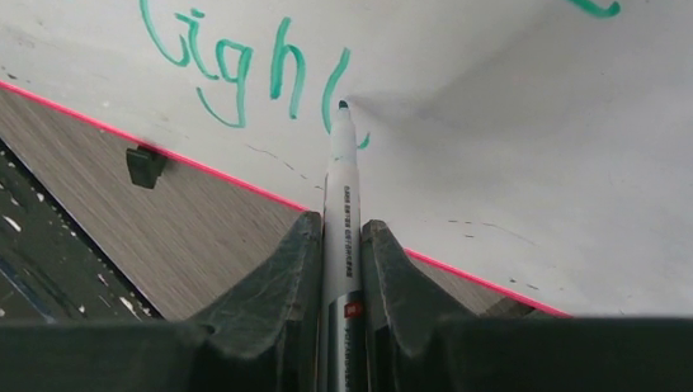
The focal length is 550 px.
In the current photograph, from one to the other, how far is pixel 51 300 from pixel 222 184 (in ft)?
0.500

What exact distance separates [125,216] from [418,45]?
260 mm

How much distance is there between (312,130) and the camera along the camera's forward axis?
22.2 cm

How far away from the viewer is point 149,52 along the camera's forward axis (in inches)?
8.52

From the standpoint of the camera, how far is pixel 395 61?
16.5 centimetres

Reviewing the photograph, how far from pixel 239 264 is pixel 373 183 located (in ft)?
0.460

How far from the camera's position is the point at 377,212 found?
27.2 centimetres

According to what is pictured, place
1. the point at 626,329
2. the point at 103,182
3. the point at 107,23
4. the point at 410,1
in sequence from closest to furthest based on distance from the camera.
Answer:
the point at 626,329
the point at 410,1
the point at 107,23
the point at 103,182

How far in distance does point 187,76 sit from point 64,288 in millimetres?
223

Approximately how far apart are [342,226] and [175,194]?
0.231 meters

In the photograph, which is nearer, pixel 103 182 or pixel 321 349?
pixel 321 349

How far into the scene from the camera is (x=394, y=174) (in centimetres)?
23.1

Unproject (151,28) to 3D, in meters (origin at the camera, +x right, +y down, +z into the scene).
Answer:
(-0.072, -0.062, 0.200)

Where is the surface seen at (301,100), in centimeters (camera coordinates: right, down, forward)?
(-1.7, -3.6, 20.5)

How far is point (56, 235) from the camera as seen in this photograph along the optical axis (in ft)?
1.188

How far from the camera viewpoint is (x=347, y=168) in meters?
0.154

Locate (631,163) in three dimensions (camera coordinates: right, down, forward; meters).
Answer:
(0.087, -0.010, 0.166)

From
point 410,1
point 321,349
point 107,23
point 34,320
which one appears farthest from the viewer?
point 34,320

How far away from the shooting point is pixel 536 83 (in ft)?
0.495

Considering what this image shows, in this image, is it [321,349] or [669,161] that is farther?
[669,161]

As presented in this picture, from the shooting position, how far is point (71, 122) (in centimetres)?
33.6

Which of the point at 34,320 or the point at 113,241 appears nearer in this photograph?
the point at 113,241

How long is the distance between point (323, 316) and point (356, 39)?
8.5 cm
